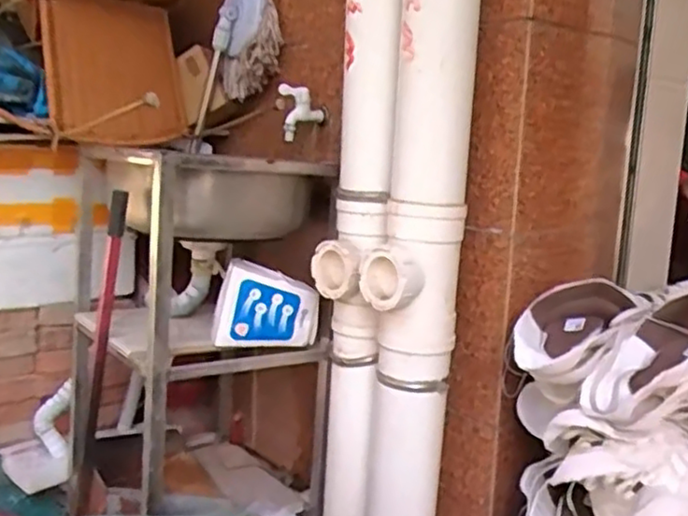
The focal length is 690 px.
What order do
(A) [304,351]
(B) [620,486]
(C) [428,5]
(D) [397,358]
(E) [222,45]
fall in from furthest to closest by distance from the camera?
(E) [222,45], (A) [304,351], (D) [397,358], (C) [428,5], (B) [620,486]

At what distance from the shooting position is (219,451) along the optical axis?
1.526 metres

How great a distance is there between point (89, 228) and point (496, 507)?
2.959 ft

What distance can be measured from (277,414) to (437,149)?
2.737 ft

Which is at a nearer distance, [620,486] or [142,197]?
[620,486]

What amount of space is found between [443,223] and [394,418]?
31.2cm

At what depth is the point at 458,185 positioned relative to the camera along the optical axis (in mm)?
1002

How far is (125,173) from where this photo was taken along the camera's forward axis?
48.27 inches

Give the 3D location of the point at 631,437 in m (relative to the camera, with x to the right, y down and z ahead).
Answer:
(0.351, 0.220, 0.845)

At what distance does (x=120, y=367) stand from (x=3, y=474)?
0.301 metres

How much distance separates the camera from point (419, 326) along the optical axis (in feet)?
3.306

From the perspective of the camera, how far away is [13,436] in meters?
1.463

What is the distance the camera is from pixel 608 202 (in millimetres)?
1104

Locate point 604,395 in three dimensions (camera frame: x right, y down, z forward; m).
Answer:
(0.323, 0.171, 0.856)

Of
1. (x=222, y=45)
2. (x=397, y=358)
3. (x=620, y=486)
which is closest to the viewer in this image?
(x=620, y=486)

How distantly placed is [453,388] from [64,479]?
83.0 centimetres

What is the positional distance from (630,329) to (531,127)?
313 mm

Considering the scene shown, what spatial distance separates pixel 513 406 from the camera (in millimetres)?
1051

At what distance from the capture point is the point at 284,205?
1.203 m

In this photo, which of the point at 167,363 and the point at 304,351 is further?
the point at 304,351

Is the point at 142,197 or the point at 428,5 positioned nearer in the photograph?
the point at 428,5

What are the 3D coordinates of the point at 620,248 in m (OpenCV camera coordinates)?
(0.452, -0.016, 1.126)

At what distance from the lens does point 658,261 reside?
133.4 centimetres
